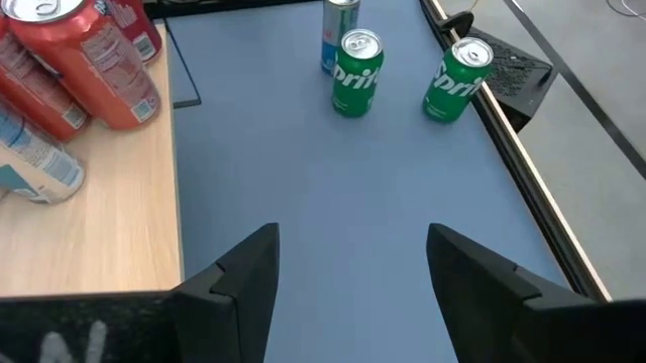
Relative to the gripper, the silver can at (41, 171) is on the left.
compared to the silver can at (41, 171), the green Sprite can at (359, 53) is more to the right in this shot.
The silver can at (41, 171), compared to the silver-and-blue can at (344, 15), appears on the left side in the image.
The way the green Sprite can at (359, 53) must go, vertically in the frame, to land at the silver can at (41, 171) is down.
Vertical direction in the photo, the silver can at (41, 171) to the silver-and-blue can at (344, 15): up.
